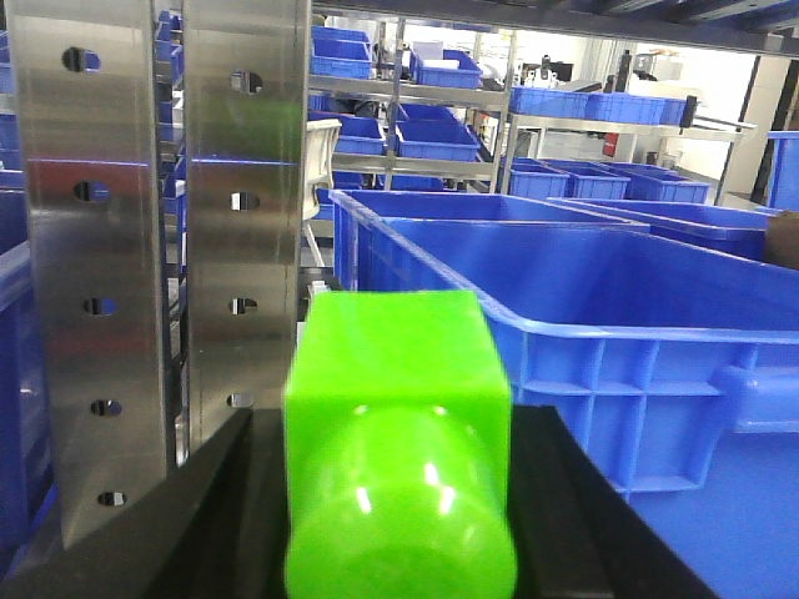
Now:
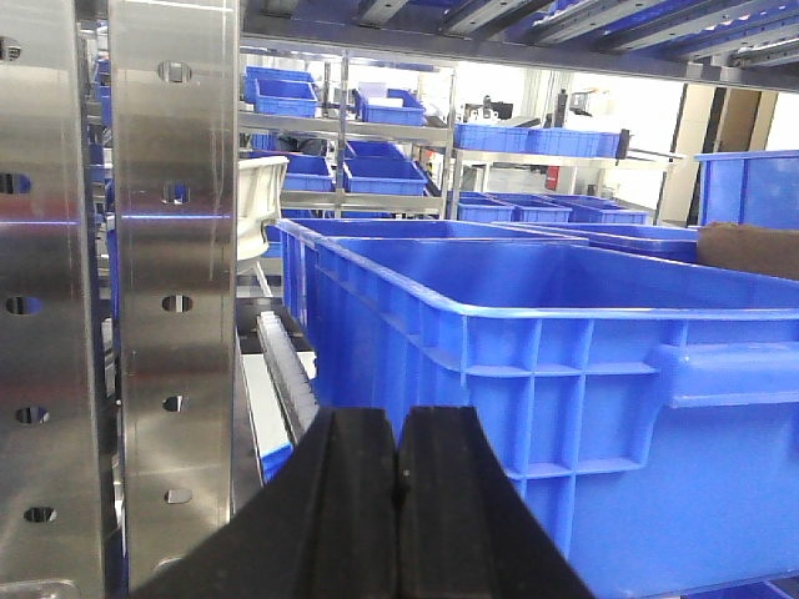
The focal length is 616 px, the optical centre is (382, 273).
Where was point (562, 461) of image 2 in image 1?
[617, 478]
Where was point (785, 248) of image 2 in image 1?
out of view
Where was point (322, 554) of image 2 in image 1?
on the gripper
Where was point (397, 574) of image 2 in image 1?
on the gripper
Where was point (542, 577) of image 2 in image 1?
on the gripper
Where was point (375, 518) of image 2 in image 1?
on the gripper
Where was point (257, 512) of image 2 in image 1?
on the gripper
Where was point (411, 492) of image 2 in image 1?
on the gripper
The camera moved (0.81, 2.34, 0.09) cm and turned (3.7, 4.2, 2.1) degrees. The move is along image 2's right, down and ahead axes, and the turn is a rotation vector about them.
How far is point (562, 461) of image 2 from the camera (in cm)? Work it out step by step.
In image 1: (617, 478)
Lens distortion: small
Corrected for the turn = (617, 478) rotated by (-3.7, -4.2, -2.1) degrees = (579, 509)
Disparity in y = 509 - 461 = 48 px
Pixels from centre = 509 - 273 = 236 px
Depth = (focal length * move down - pixels from centre * move ahead) / disparity = (616 * 2.34 - 236 * 0.09) / 48 = (1441.44 - 21.24) / 48 = 1420.2 / 48 = 29.6 cm
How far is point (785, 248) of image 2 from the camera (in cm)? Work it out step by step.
In image 1: out of view, so can't triangulate
Depth ~ 69.4 cm
